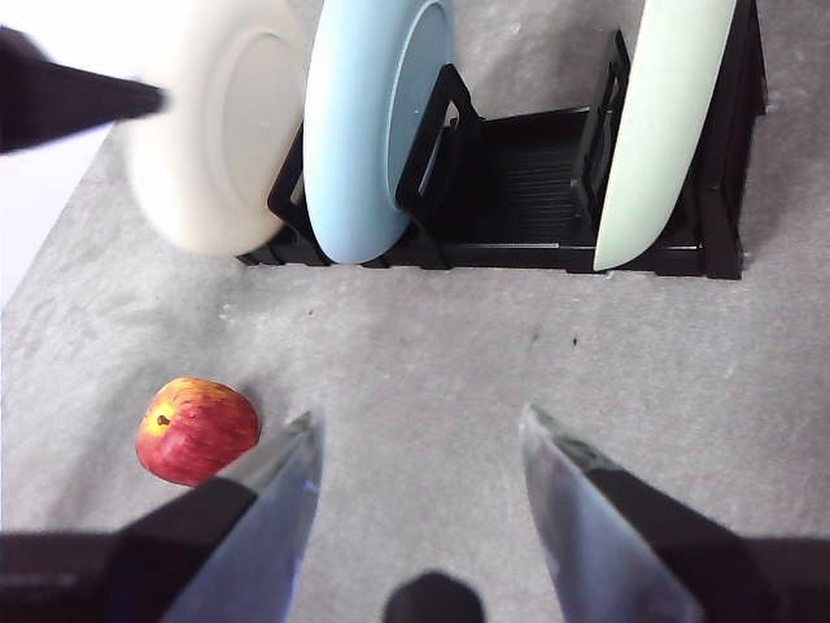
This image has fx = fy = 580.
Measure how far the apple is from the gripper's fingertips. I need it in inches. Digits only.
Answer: 11.5
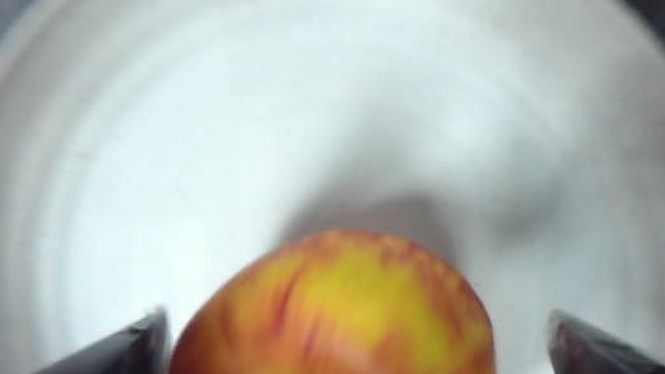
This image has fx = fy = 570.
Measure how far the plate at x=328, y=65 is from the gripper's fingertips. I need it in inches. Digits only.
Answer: 2.8
